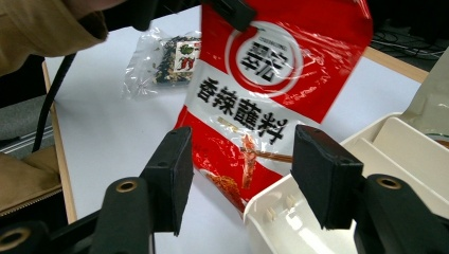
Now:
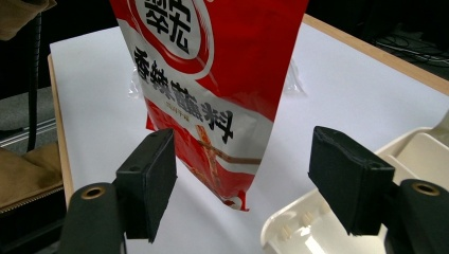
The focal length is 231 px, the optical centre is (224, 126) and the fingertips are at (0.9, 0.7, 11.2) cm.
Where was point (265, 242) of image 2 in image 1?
[246, 217]
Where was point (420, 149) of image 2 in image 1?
[392, 132]
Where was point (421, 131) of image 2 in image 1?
[393, 116]
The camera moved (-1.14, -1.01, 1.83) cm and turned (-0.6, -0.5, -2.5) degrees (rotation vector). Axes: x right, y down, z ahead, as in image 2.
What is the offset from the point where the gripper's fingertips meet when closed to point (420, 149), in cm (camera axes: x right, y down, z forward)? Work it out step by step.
Match in image 1: (392, 132)
Lens distortion: small
Without the rotation = (392, 132) rotated by (0.6, 0.5, 2.5) degrees = (395, 137)
Shift in x = 395 − 420 = -25 px
Pixels from centre = 395 − 224 = 171 px
Depth = (focal length × move right − pixels from centre × move ahead) ÷ shift = (231 × (-1.14) − 171 × 1.83) ÷ (-25) = (-263.34 − 312.93) ÷ (-25) = -576.27 ÷ (-25) = 23.1 cm
Right of the camera ≈ 19.9 cm
Down from the camera ≈ 2.3 cm
Offset = (right, down, depth) − fingertips = (19.9, 2.3, 23.1) − (0.9, 0.7, 11.2) = (19.0, 1.6, 11.9) cm
If I closed now, would that point be between the fingertips? no
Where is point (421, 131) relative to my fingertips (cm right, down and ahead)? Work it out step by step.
Match in image 1: (393, 116)
Lens distortion: small
Without the rotation = (393, 116) rotated by (0.6, 0.5, 2.5) degrees = (397, 121)
Shift in x = 397 − 421 = -24 px
Pixels from centre = 397 − 224 = 173 px
Depth = (focal length × move right − pixels from centre × move ahead) ÷ shift = (231 × (-1.14) − 173 × 1.83) ÷ (-24) = (-263.34 − 316.59) ÷ (-24) = -579.93 ÷ (-24) = 24.2 cm
Right of the camera ≈ 21.0 cm
Down from the camera ≈ 0.5 cm
Offset = (right, down, depth) − fingertips = (21.0, 0.5, 24.2) − (0.9, 0.7, 11.2) = (20.1, -0.2, 13.0) cm
If I closed now, would that point be between the fingertips? no
